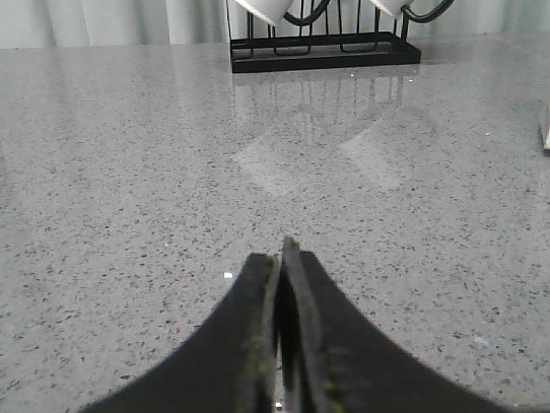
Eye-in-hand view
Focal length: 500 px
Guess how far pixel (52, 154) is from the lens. 0.378 m.
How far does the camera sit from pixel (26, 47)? 0.720 m.
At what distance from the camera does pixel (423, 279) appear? 0.236 m.
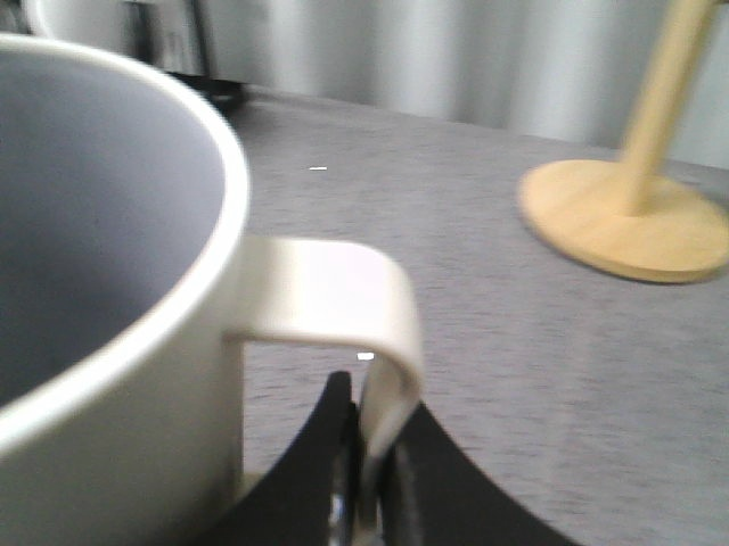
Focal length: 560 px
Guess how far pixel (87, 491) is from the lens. 0.057 m.
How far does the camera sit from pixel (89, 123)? 0.089 m.
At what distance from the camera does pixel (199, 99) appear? 0.080 m.
